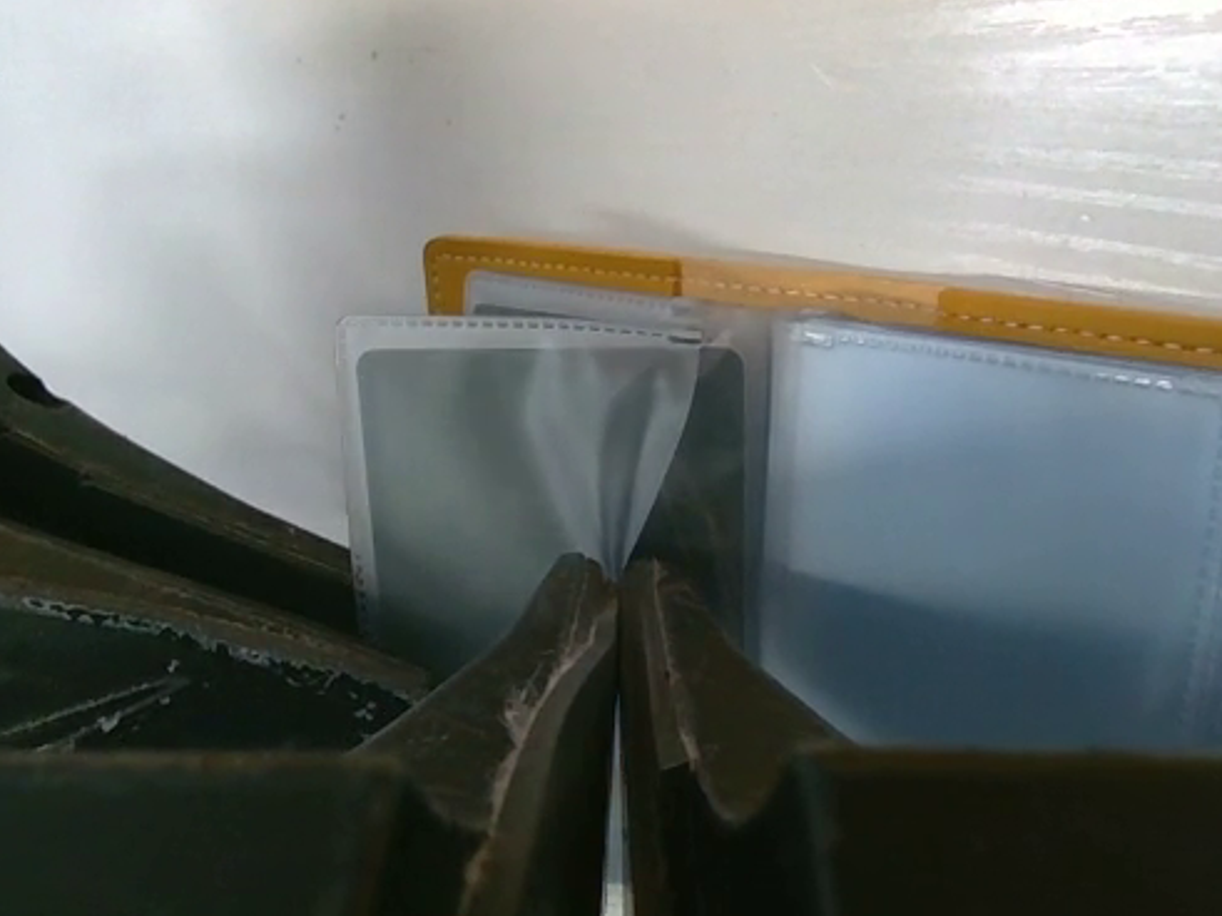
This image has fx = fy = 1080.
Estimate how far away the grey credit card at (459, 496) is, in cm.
16.0
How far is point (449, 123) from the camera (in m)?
0.198
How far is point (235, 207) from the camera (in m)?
0.259
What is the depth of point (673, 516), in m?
0.154
